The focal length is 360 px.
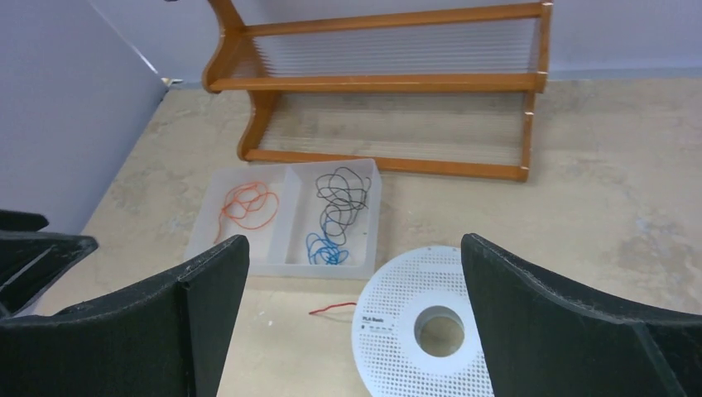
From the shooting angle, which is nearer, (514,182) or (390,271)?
(390,271)

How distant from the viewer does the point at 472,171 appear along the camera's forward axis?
529mm

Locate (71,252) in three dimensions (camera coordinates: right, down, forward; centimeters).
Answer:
(-23.8, 4.0, 29.5)

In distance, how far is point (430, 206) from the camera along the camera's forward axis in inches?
21.38

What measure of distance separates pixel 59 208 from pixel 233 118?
15.44 inches

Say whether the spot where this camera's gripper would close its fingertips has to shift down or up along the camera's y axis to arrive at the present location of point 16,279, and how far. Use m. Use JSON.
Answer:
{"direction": "down", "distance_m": 0.041}

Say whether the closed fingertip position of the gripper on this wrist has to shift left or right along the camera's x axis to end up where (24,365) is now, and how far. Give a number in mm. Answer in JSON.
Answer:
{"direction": "left", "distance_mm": 47}

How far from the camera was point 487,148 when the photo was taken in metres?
0.564

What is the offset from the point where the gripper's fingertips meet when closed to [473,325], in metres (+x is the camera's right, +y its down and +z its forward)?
(0.127, 0.116, 0.237)

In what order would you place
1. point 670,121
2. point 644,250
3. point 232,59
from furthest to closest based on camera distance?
point 232,59 → point 670,121 → point 644,250

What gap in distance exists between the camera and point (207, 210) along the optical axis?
1.998 feet

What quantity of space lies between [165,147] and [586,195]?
0.795 m

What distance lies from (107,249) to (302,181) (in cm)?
40.7

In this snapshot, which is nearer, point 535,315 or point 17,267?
point 535,315

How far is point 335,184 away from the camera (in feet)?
1.987

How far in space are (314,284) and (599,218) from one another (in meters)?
0.401

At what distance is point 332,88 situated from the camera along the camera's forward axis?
52.5 cm

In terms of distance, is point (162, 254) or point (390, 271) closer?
point (390, 271)

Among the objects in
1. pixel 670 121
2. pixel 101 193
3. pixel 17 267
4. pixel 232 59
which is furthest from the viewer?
pixel 101 193

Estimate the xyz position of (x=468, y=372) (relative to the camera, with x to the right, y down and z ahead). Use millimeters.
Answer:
(113, 173, 367)

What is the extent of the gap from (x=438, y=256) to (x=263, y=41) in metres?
0.480

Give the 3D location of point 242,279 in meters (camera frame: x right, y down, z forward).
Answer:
(-0.046, 0.029, 0.141)

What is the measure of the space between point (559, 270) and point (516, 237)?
0.211 feet

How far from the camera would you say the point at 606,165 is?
1.643 feet

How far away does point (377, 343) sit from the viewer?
405 millimetres

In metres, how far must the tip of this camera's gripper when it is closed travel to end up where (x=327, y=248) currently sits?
0.405

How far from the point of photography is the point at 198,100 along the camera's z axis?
82.9 cm
